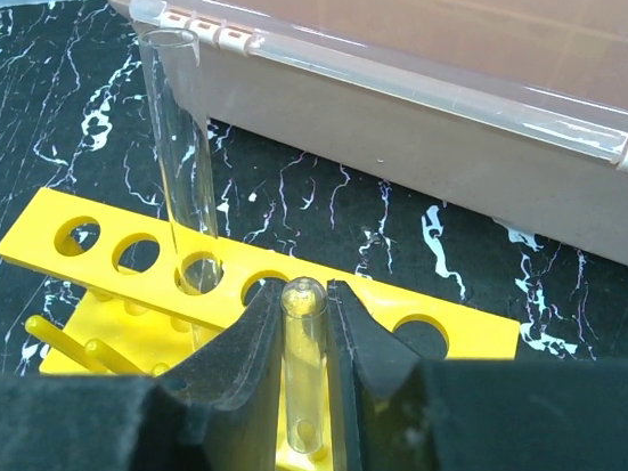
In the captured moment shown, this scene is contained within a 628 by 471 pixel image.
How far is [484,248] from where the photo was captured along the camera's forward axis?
31.0 centimetres

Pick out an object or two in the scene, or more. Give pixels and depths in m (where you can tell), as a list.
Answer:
- yellow rack [466,332]: 0.189 m
- clear tube [303,301]

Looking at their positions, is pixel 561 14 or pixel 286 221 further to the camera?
pixel 286 221

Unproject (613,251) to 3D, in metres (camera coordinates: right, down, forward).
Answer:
(0.172, 0.009, 0.282)

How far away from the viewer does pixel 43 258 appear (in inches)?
8.67

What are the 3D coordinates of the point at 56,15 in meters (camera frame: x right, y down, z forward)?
(-0.251, -0.215, 0.474)

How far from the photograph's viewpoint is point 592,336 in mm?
277

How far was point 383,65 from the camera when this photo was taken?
23.9 cm

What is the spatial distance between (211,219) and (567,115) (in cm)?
15.8

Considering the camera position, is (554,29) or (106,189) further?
(106,189)

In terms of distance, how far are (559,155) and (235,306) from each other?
0.165 m

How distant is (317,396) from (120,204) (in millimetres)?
248

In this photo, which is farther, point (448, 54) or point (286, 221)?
point (286, 221)

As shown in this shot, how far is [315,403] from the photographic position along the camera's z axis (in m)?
0.158

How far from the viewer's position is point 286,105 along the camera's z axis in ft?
1.003

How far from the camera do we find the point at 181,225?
190 mm

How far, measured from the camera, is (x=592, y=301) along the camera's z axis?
287 mm

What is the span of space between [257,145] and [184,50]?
8.71 inches
